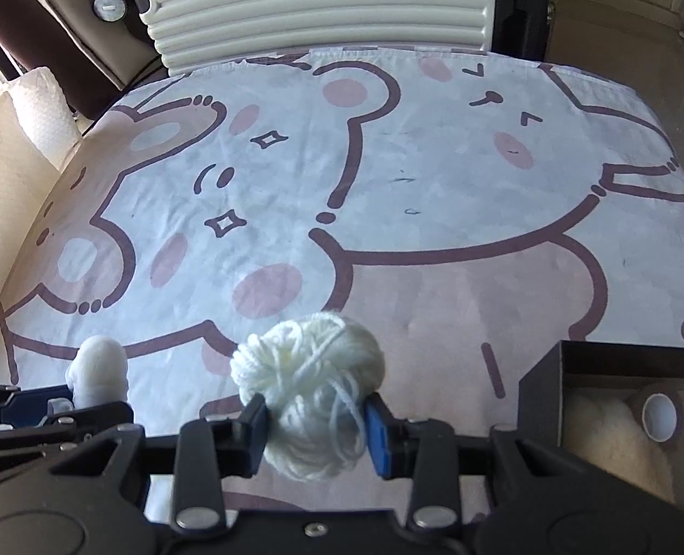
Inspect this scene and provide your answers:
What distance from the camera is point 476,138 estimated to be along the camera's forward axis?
13.14 inches

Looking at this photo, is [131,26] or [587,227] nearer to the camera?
[587,227]

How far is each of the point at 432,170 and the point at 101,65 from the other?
0.483m

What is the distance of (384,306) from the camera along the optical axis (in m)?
0.263

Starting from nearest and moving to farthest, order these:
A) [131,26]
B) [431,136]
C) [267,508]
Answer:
1. [267,508]
2. [431,136]
3. [131,26]

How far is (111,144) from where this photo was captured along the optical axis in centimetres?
42.8

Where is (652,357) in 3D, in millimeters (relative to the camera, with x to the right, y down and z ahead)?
(168, 40, 166)

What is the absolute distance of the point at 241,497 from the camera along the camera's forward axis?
0.693 ft

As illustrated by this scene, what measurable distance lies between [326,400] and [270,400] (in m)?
0.018

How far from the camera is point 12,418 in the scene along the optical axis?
13.9cm

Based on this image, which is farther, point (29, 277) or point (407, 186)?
point (29, 277)

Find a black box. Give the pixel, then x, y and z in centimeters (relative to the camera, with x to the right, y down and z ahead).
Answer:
[638,361], at (16.1, 4.2, 17.1)

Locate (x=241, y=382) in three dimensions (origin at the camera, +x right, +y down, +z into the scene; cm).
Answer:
(-3.4, 3.5, 13.1)

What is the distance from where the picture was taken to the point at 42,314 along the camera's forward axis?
12.27 inches

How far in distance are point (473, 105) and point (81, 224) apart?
42.0 cm

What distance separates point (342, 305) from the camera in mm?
267

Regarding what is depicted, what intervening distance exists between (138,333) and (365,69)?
347 mm

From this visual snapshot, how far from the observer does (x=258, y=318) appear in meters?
0.271

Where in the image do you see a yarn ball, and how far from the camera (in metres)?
[312, 377], 0.125 metres
